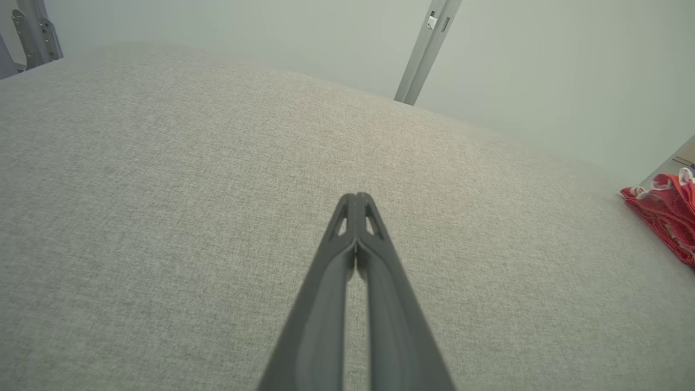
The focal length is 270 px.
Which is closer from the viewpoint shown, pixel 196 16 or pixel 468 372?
pixel 468 372

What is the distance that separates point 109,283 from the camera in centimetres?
13.5

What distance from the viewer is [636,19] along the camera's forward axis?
0.59m

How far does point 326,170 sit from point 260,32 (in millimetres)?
594

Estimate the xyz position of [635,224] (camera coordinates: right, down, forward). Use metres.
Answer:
(0.391, 0.043, 0.345)

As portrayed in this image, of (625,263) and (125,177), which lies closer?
(125,177)

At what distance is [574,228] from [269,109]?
362 millimetres

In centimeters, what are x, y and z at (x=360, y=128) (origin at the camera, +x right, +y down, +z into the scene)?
(1.5, -7.4, 31.5)

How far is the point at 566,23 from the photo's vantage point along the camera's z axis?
613mm

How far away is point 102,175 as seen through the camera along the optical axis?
0.580 feet

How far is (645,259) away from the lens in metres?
0.29

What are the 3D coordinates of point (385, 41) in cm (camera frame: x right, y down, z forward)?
(9.6, -38.2, 66.7)

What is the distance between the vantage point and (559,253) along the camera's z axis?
25.0 cm

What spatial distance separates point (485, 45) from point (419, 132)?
48.8 cm

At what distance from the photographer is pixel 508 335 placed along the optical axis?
7.10 inches

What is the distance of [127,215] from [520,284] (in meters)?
0.29

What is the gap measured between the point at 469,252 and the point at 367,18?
625mm

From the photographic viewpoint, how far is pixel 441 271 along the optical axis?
0.20 metres

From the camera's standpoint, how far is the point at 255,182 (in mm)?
209

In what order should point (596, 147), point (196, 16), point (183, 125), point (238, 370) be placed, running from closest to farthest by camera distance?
1. point (238, 370)
2. point (183, 125)
3. point (196, 16)
4. point (596, 147)

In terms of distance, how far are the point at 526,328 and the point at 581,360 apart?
47mm

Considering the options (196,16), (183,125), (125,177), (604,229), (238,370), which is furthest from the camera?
(196,16)

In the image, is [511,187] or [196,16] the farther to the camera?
[196,16]
